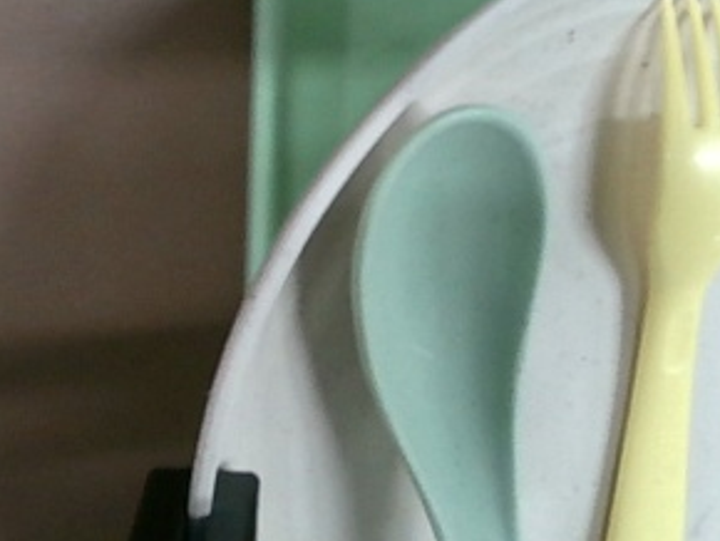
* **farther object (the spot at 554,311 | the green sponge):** No green sponge in this image
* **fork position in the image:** 669,341
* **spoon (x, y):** 453,331
